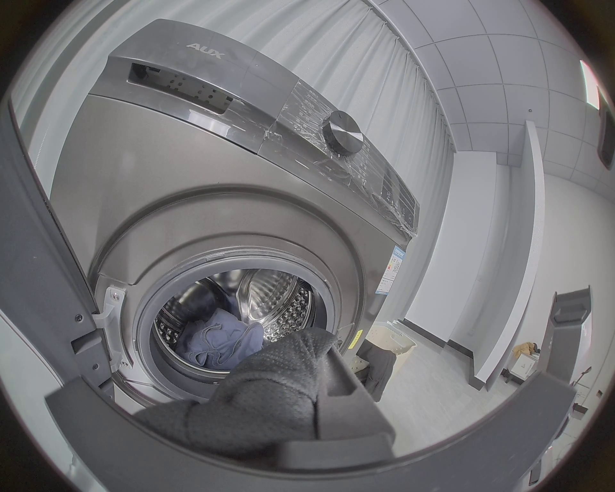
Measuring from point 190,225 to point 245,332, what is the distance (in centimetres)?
33.7

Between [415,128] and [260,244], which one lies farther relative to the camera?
[415,128]

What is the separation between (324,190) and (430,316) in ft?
8.464

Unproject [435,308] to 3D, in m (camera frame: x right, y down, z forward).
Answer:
(1.748, 0.858, 1.844)

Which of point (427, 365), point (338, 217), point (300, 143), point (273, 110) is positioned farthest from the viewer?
point (427, 365)

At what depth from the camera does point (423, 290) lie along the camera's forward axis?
2022mm

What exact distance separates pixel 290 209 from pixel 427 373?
1.725m

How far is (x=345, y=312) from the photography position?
12.27 inches

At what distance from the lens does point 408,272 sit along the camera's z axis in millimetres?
1780

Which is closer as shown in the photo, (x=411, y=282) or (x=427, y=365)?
(x=427, y=365)

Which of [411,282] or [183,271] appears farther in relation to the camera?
[411,282]

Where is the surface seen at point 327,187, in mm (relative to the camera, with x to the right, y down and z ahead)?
(25, -72, 201)

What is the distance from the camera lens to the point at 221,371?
0.288m

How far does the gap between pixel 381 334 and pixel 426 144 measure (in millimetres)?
1883

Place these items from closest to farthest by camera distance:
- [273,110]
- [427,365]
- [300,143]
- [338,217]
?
[273,110] → [300,143] → [338,217] → [427,365]

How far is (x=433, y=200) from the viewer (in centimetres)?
169.9

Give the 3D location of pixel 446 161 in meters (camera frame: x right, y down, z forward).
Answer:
(1.987, -1.193, 1.775)

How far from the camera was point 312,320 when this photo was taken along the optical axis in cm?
34.8

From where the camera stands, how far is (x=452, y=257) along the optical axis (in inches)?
71.85

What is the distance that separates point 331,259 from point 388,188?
0.159 meters

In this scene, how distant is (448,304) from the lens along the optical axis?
172.5cm

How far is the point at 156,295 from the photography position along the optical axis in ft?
0.444

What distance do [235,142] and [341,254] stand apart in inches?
8.11
